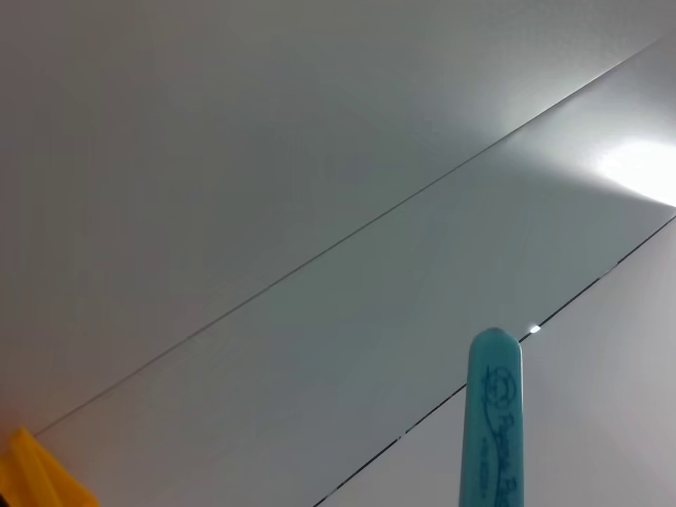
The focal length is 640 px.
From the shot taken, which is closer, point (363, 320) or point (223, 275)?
point (223, 275)

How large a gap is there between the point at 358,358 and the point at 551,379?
13.24 inches

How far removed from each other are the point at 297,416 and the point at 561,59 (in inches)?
18.13

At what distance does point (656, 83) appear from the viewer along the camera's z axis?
791mm

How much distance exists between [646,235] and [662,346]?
0.18m

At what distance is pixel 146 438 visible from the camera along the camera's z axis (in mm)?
570

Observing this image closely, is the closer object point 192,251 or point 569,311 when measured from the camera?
point 192,251

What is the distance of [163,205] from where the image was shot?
17.49 inches

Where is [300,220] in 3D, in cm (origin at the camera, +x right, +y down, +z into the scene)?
(-2.6, -3.0, 53.8)

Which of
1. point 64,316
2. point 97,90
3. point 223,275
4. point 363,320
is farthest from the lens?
point 363,320

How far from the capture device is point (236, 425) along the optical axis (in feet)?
2.11

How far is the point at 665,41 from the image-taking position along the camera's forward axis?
0.75m

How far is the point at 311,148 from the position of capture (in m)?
0.50

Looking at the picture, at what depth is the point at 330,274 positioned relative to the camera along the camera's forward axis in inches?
23.77

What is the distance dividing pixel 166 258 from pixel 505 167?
0.39 metres

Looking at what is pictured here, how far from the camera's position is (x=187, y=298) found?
1.663 feet

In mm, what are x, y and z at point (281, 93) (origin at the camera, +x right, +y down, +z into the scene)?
(-35, -115, 454)

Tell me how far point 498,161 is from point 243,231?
30.8 centimetres

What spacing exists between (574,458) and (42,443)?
642 millimetres

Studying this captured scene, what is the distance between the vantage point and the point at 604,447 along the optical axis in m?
0.84

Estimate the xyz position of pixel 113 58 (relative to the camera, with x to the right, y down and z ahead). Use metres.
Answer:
(-0.124, -0.112, 0.369)

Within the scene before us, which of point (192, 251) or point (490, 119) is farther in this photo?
point (490, 119)

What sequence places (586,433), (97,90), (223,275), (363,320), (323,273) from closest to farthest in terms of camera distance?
(97,90), (223,275), (323,273), (363,320), (586,433)
